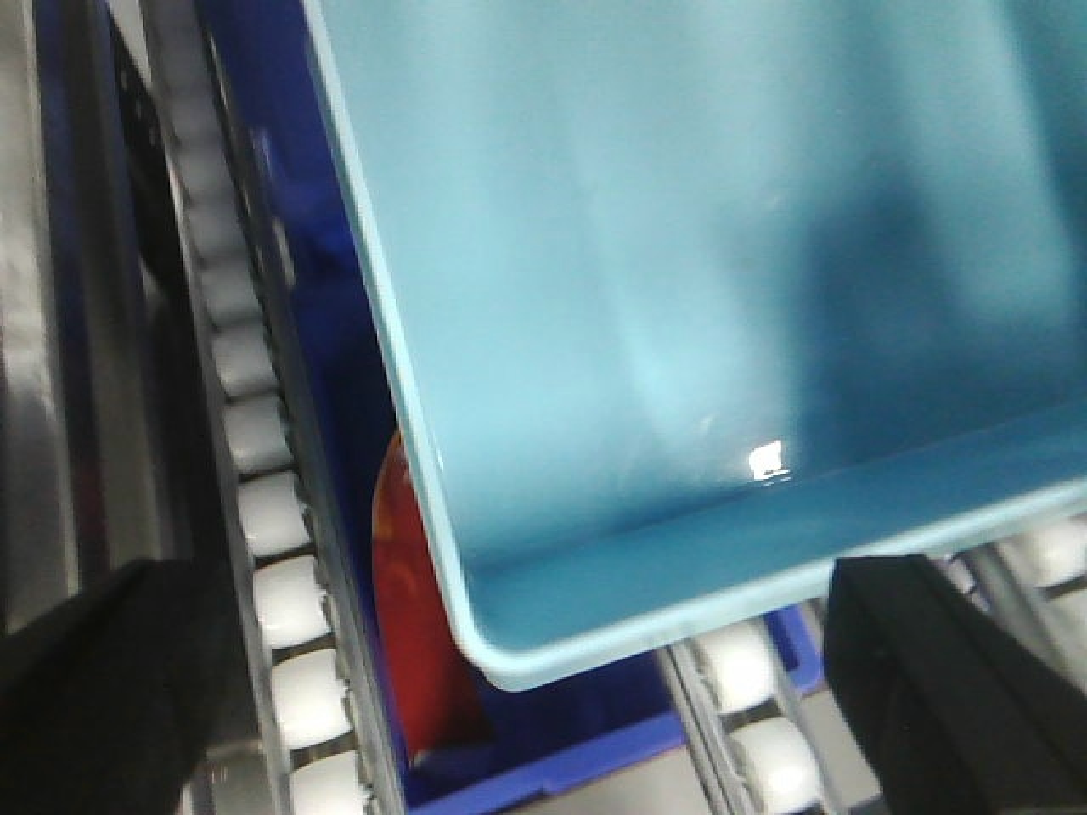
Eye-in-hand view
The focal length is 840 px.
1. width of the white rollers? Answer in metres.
About 0.024 m.
